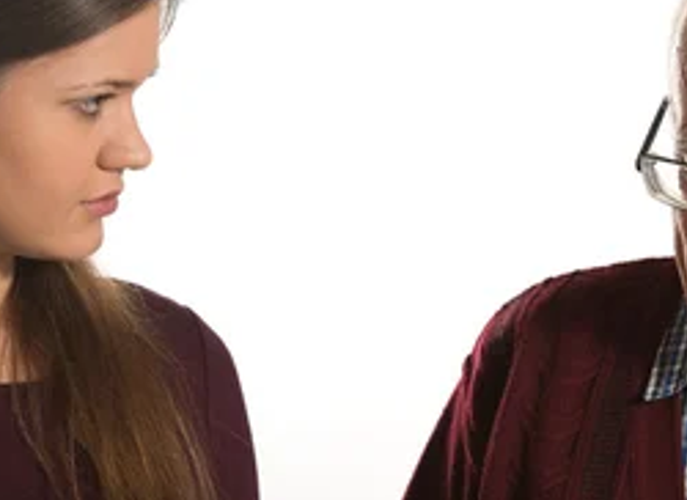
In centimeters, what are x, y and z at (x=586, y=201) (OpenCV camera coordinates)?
(37, -7, 397)

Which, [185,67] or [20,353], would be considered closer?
[20,353]

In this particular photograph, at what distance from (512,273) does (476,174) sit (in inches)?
6.3

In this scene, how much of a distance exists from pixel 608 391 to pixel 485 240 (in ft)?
4.67

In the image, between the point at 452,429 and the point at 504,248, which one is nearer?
the point at 452,429

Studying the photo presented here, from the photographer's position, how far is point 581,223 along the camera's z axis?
13.0 ft

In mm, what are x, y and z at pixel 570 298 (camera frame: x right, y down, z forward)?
(232, 49, 2643)

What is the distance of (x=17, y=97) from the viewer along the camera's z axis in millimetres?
2512

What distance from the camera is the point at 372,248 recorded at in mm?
3929

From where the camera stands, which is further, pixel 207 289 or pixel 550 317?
pixel 207 289

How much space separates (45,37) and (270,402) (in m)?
1.49

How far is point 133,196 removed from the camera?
12.8 ft

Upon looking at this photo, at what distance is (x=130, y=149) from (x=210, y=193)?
4.51 ft

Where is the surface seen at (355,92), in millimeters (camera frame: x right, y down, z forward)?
(19, -239, 3938)

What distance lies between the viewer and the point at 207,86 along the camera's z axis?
392 centimetres

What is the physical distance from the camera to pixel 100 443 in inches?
102

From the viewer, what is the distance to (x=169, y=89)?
12.9ft

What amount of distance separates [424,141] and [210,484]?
1.34 meters

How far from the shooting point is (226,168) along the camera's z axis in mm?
3920

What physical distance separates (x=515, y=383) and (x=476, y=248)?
138 centimetres

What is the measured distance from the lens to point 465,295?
3.94 metres
